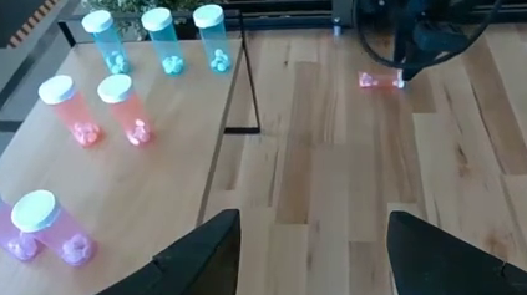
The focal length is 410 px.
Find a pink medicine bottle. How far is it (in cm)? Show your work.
Position in the image: (60, 95)
Edge pixels: (50, 78), (90, 145)
Span in pixels = sqrt((90 - 50)**2 + (145 - 78)**2) = 78 px
Physical span ~ 6.5 cm
Depth = focal length * physical span / span in pixels = 410 * 6.5 / 78 = 34.2 cm
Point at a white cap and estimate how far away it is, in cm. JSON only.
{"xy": [35, 213], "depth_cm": 24.1}
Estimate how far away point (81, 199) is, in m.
0.319
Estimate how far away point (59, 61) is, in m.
2.100
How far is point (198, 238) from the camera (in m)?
0.085
